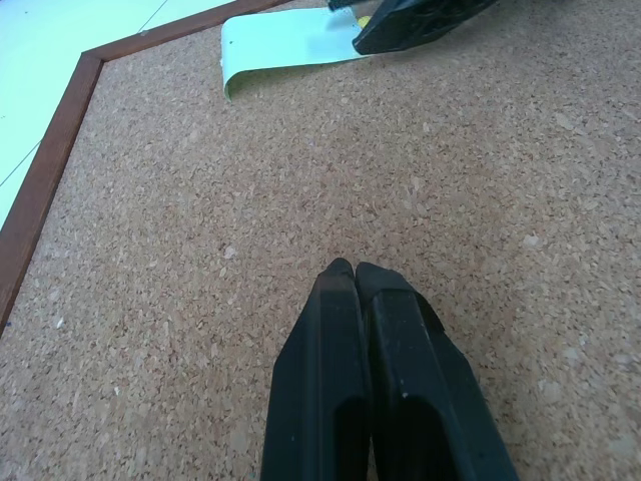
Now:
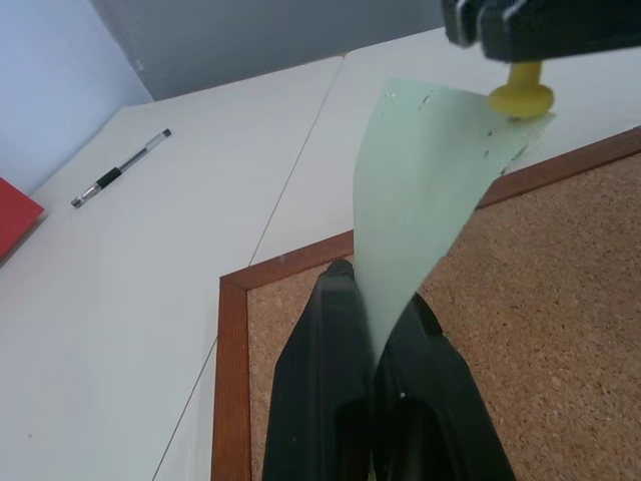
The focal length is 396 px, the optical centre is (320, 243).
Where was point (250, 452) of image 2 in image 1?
[62, 172]
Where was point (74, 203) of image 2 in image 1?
out of view
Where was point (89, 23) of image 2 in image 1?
out of view
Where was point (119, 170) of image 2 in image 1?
out of view
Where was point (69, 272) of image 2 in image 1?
out of view
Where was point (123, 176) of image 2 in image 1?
out of view
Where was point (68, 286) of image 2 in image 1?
out of view
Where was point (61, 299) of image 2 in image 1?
out of view
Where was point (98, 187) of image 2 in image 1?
out of view
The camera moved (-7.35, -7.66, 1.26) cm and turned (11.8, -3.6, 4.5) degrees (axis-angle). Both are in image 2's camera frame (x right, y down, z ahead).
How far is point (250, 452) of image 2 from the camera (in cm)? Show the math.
Match in image 1: (62, 172)
Lens distortion: small
Corrected for the turn = (62, 172) rotated by (-11.8, 3.6, -4.5) degrees = (97, 274)
Parallax in y = 274 − 452 = -178 px
Pixels from centre = 274 − 243 = 31 px
Depth = (focal length × move down − pixels from centre × move ahead) ÷ parallax = (396 × (-7.66) − 31 × 1.26) ÷ (-178) = (-3033.36 − 39.06) ÷ (-178) = -3072.42 ÷ (-178) = 17.3 cm
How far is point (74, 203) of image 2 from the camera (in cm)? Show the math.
Match in image 1: out of view, so can't triangulate
Depth by eye ≈ 44.1 cm
